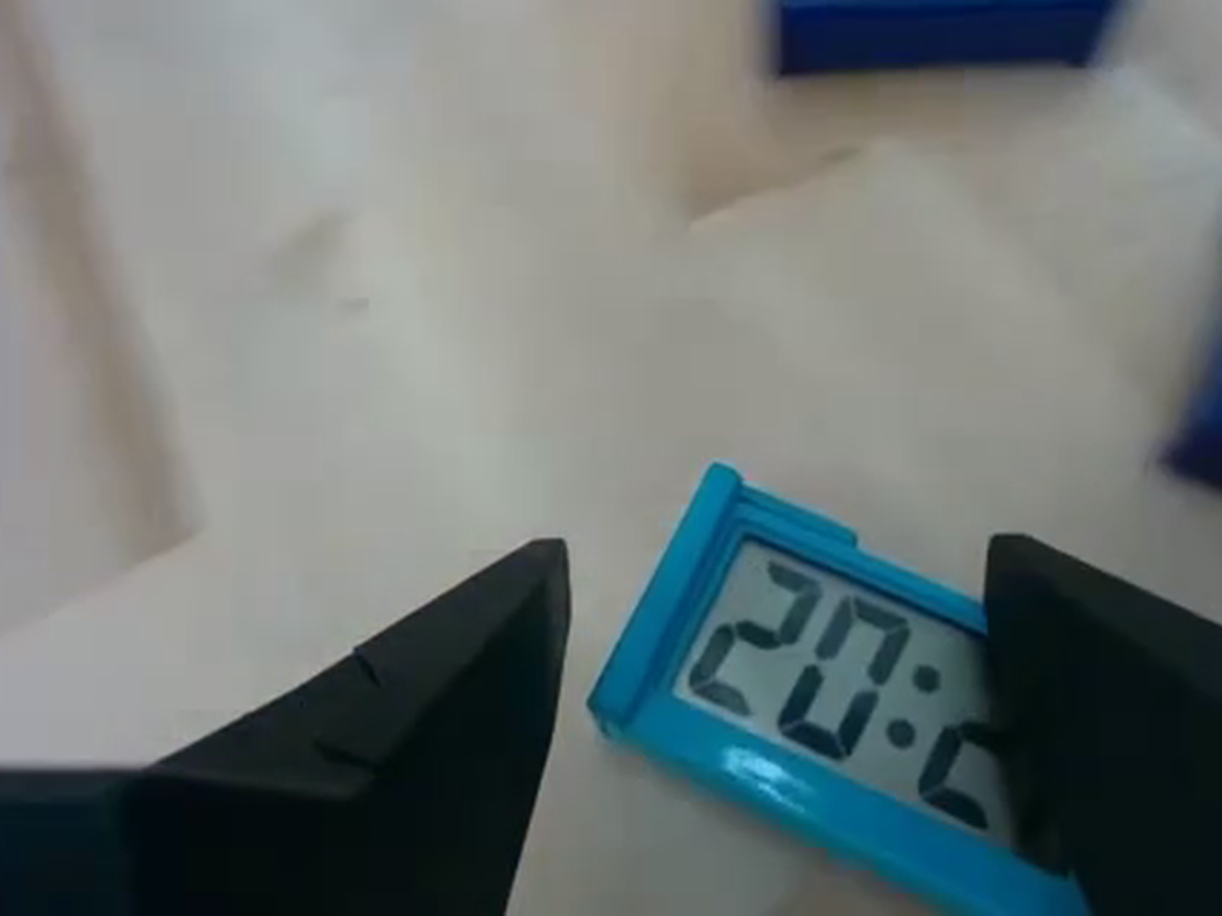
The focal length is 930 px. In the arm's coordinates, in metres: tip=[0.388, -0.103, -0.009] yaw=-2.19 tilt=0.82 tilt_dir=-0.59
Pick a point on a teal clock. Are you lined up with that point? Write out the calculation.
Teal clock: at (839, 694)
Spot straight below the gripper: (783, 571)
Offset right in the picture ≈ 0.005 m
Offset up in the picture ≈ -0.016 m
Picture right, in the arm's axes = (cos(yaw), sin(yaw)) = (cos(-2.19), sin(-2.19)) = (-0.580, -0.814)
Picture up, in the arm's axes = (-sin(yaw), cos(yaw)) = (0.814, -0.580)
Move = offset right · picture right + offset up · picture up = 0.005 · (-0.580, -0.814) + (-0.016) · (0.814, -0.580) = (-0.016, 0.005) m
New position = tip + move = (0.388, -0.103) + (-0.016, 0.005) = (0.372, -0.098) m
Distance to move = √((-0.016)² + 0.005²) = 0.017 m
Lined up (within 0.02 m)? 0.017 < 0.02, so yes
